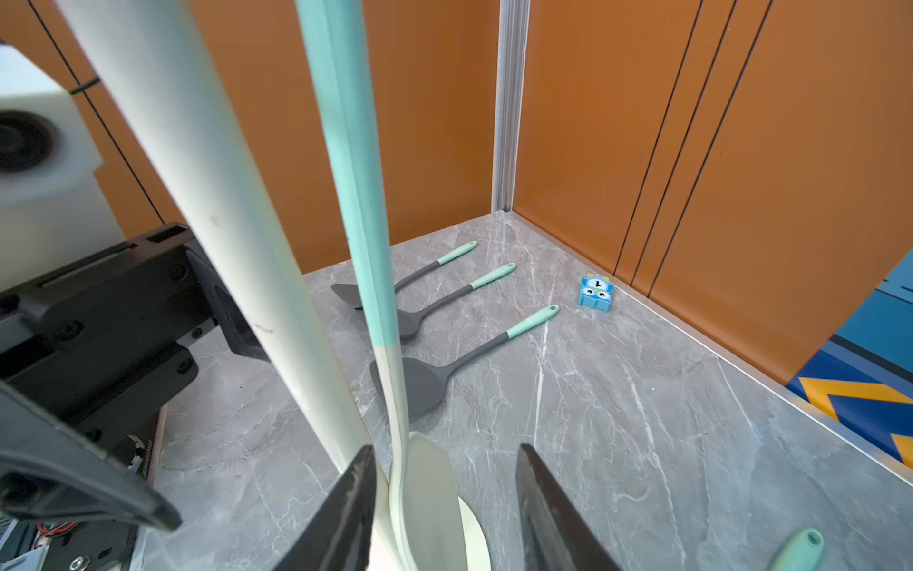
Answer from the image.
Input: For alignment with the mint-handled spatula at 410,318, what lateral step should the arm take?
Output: Approximately 2.5in left.
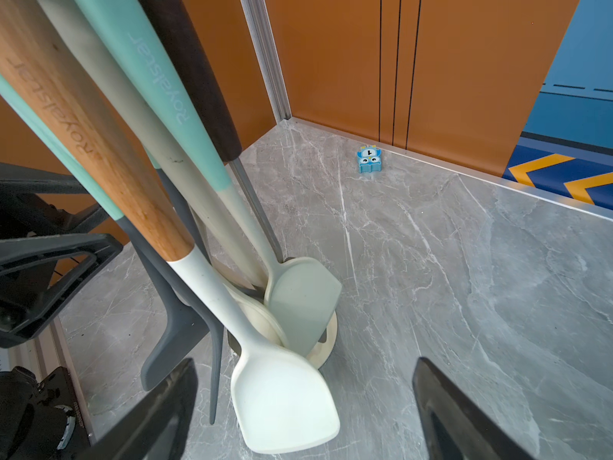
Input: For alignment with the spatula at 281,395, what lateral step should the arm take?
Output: Approximately 0.9in left.
